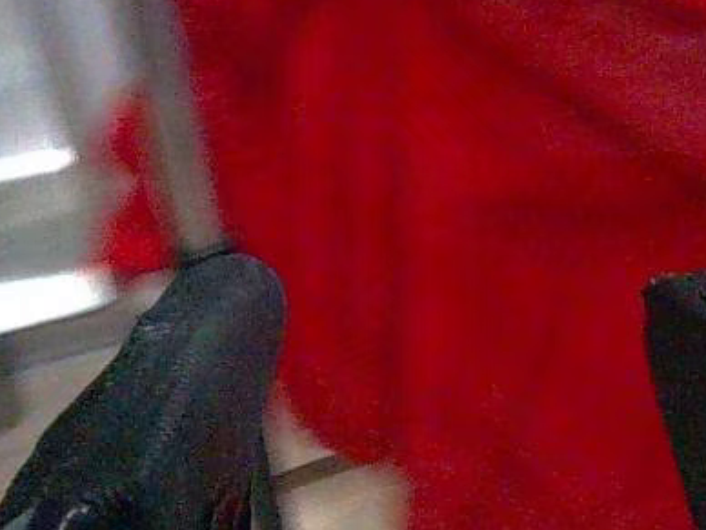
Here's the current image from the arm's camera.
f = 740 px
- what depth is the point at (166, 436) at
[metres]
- 0.065 metres
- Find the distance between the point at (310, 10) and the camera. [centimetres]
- 31.3 centimetres
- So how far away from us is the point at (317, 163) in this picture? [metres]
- 0.348 metres
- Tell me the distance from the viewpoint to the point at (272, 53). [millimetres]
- 330 millimetres
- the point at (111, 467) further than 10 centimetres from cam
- No
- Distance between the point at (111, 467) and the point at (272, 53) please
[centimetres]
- 29.0 centimetres
